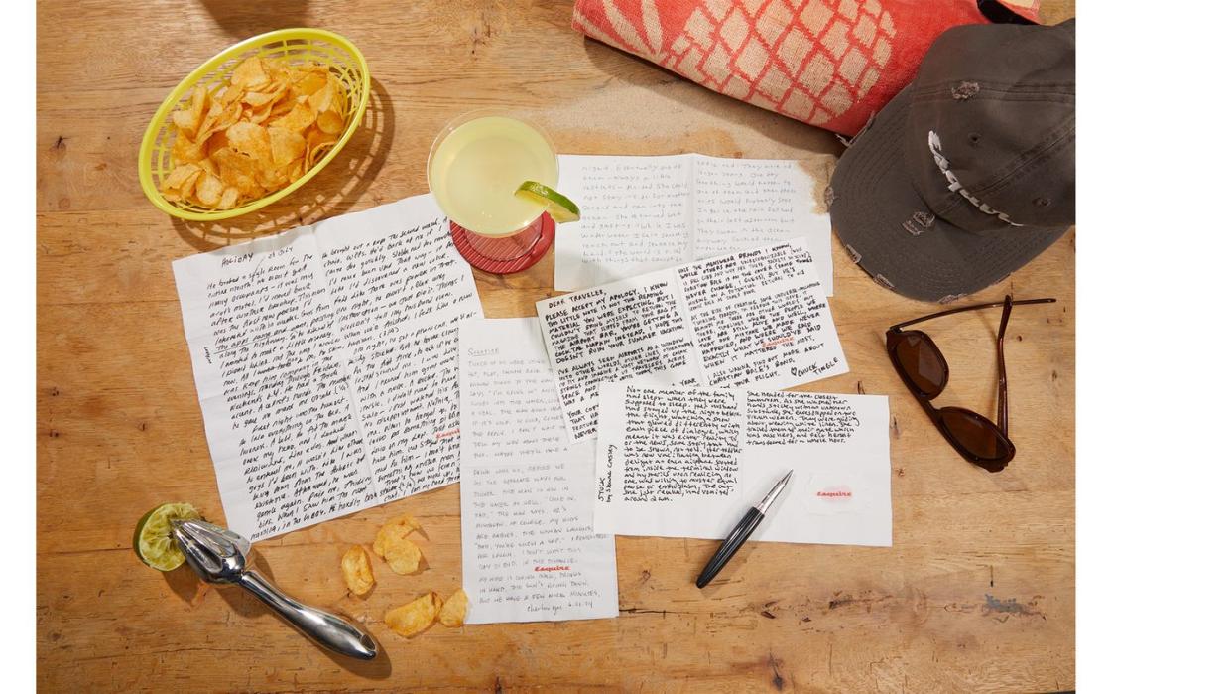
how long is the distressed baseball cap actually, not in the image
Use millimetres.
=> around 248 mm
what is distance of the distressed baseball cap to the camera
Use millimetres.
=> around 636 mm
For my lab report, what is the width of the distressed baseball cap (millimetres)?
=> around 169 mm
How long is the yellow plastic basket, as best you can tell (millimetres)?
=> around 229 mm
